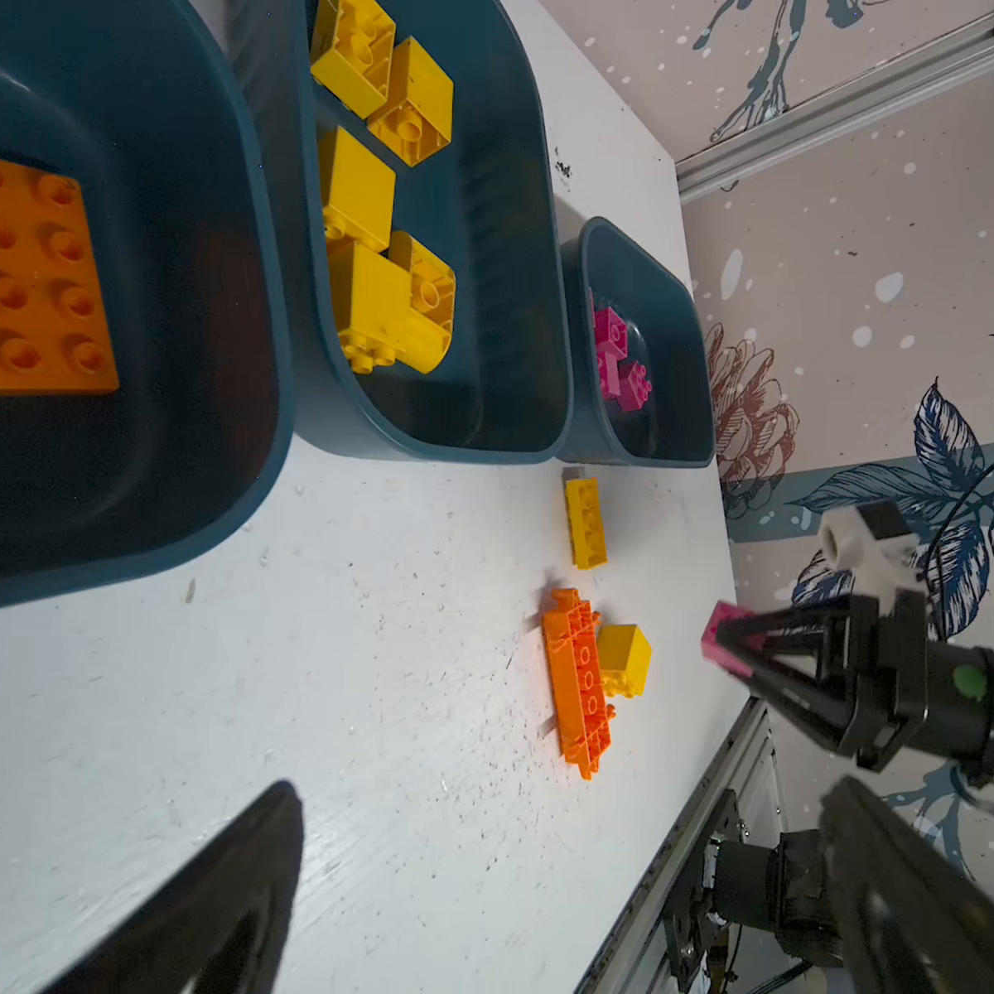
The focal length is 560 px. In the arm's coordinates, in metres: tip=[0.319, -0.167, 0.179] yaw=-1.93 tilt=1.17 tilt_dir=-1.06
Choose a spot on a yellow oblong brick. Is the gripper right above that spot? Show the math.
Yellow oblong brick: pixel (584, 523)
Spot straight below the gripper: (123, 751)
Error right in the image: about 0.267 m
Error up in the image: about 0.125 m
Image right, in the arm's axes = (cos(yaw), sin(yaw)) = (cos(-1.93), sin(-1.93)) = (-0.352, -0.936)
Image up, in the arm's axes = (-sin(yaw), cos(yaw)) = (0.936, -0.352)
Move = error right * image right + error up * image up = 0.267 * (-0.352, -0.936) + 0.125 * (0.936, -0.352) = (0.023, -0.294) m
New position = tip + move = (0.319, -0.167) + (0.023, -0.294) = (0.342, -0.461) m
Length of the move = sqrt(0.023^2 + (-0.294)^2) = 0.295 m
Lined up (within 0.02 m)? 0.295 >= 0.02, so no
